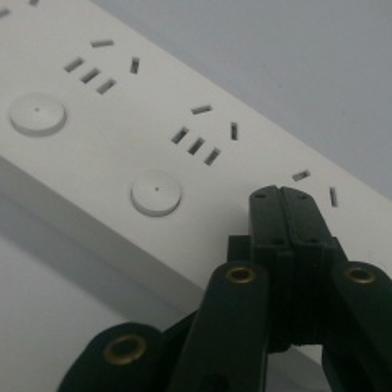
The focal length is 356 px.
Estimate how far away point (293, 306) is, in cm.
7.6
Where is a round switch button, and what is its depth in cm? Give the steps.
Position in the image: (156, 192)
Opposite edges: (131, 194), (180, 194)
Size in the image = 180 - 131 = 49 px
True size ≈ 1.4 cm
Distance = focal length · true size / size in the image = 356 · 1.4 / 49 = 10.2 cm
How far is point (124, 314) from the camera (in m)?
0.12
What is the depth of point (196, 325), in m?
0.06
